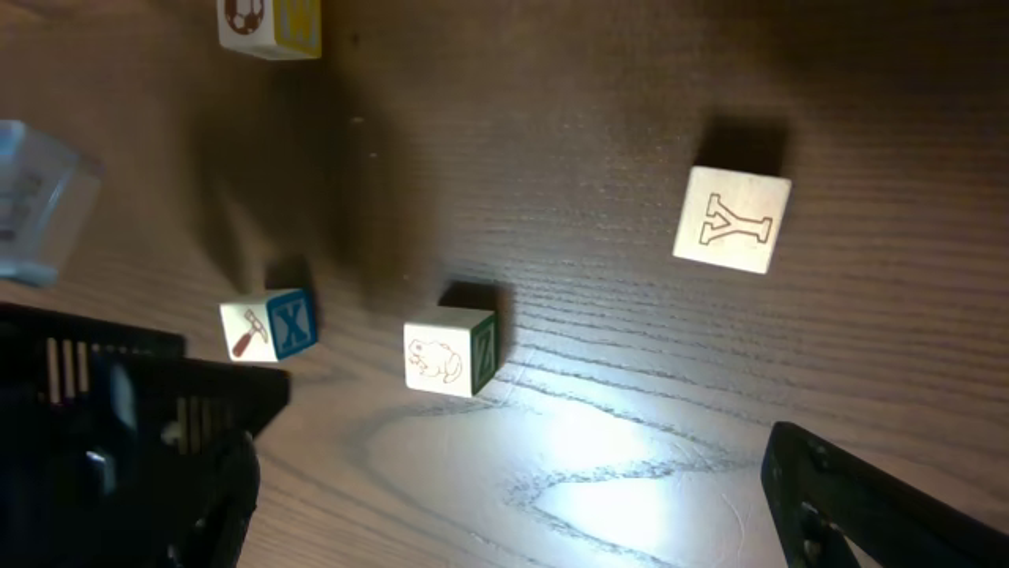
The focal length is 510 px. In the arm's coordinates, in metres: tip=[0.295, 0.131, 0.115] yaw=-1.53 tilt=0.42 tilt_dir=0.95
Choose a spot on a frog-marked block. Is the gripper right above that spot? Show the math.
Frog-marked block: pixel (450, 355)
Spot straight below the gripper: (602, 317)
Offset right in the image ≈ -0.057 m
Offset up in the image ≈ -0.014 m
Image right, in the arm's axes = (cos(yaw), sin(yaw)) = (cos(-1.53), sin(-1.53)) = (0.041, -0.999)
Image up, in the arm's axes = (-sin(yaw), cos(yaw)) = (0.999, 0.041)
Move = offset right × image right + offset up × image up = -0.057 × (0.041, -0.999) + (-0.014) × (0.999, 0.041) = (-0.016, 0.056) m
Goal = tip + move = (0.295, 0.131) + (-0.016, 0.056) = (0.279, 0.187) m
Length of the move = √((-0.016)² + 0.056²) = 0.058 m
Lined up (within 0.02 m)? 0.058 ≥ 0.02, so no
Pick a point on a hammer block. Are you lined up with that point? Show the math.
Hammer block: pixel (268, 328)
Spot straight below the gripper: (602, 317)
Offset right in the image ≈ -0.149 m
Offset up in the image ≈ -0.011 m
Image right, in the arm's axes = (cos(yaw), sin(yaw)) = (cos(-1.53), sin(-1.53)) = (0.041, -0.999)
Image up, in the arm's axes = (-sin(yaw), cos(yaw)) = (0.999, 0.041)
Move = offset right × image right + offset up × image up = -0.149 × (0.041, -0.999) + (-0.011) × (0.999, 0.041) = (-0.017, 0.148) m
Goal = tip + move = (0.295, 0.131) + (-0.017, 0.148) = (0.278, 0.279) m
Length of the move = √((-0.017)² + 0.148²) = 0.149 m
Lined up (within 0.02 m)? 0.149 ≥ 0.02, so no
